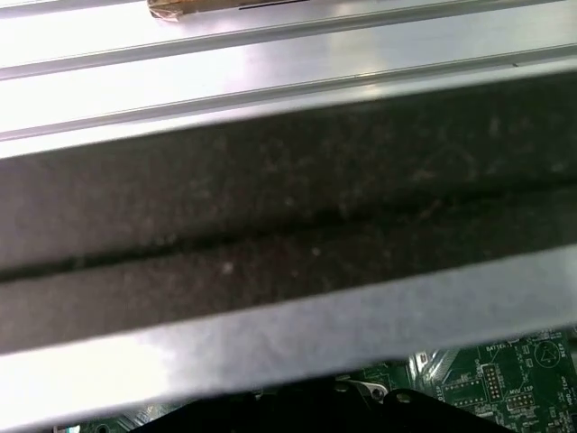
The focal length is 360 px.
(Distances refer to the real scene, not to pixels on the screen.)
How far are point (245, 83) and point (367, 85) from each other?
7.4cm

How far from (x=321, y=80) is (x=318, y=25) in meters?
0.036

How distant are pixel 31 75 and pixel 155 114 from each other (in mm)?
78

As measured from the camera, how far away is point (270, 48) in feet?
0.710

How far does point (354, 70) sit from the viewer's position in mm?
216

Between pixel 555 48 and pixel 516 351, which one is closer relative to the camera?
pixel 516 351

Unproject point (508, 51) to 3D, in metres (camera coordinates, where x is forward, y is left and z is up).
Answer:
(0.221, -0.139, 0.106)

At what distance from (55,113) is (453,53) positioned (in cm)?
24.3

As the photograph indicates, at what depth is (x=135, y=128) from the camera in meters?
0.209

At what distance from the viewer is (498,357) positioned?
0.554 feet

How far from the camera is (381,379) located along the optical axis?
0.166 meters

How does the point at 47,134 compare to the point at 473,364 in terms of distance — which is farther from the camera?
the point at 47,134

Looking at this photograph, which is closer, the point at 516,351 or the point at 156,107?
the point at 516,351

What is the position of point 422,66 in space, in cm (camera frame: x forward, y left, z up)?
(21.9, -8.3, 9.6)

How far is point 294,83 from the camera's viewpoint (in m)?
0.214

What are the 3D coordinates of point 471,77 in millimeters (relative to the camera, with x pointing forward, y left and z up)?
(220, -115, 90)

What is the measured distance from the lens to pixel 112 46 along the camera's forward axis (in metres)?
0.212

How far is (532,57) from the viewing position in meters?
0.222

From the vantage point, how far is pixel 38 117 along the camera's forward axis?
0.207m

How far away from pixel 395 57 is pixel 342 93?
0.134 feet
